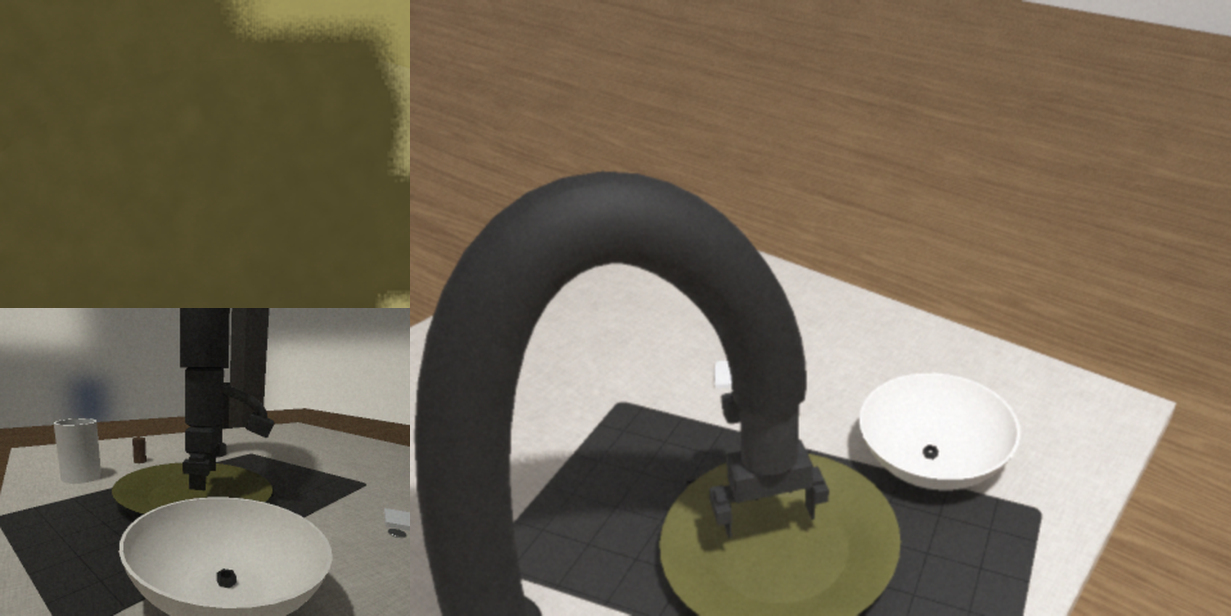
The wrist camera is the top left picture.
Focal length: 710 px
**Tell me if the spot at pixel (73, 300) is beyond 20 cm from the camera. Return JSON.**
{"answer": false}

